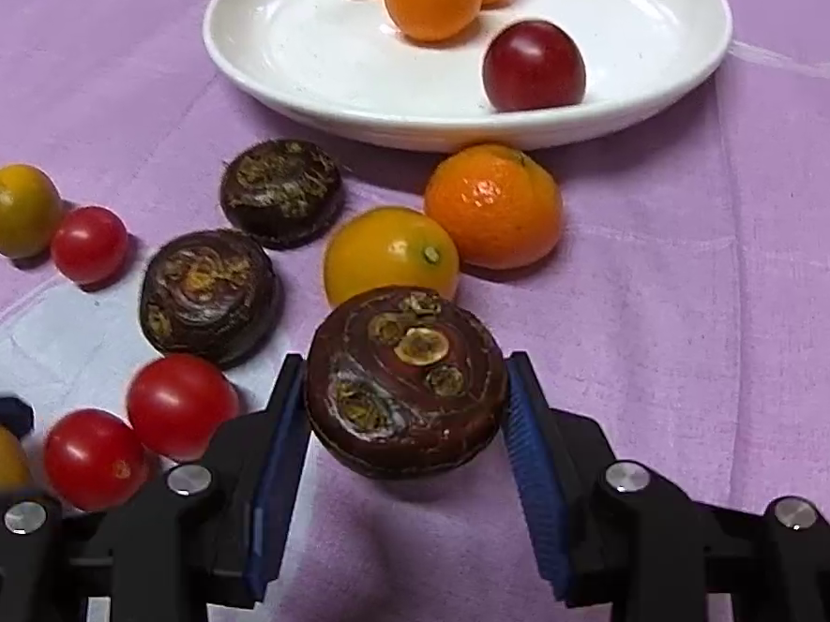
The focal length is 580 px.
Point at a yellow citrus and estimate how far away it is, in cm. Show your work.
Location: (389, 259)
Opposite edges: (321, 259), (457, 249)
Apparent size = √((457 − 321)² + (259 − 249)²) = 136 px
Real size ≈ 3.8 cm
Distance from the camera = focal length × real size ÷ apparent size = 580 × 3.8 ÷ 136 = 16.2 cm
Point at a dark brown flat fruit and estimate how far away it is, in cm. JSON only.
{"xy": [406, 395], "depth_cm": 10.5}
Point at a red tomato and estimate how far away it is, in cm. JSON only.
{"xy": [89, 245], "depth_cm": 18.3}
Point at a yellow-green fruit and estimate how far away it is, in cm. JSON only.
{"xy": [17, 199], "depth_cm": 18.9}
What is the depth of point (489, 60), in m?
0.21
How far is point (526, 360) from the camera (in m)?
0.12
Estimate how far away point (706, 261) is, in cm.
17.5
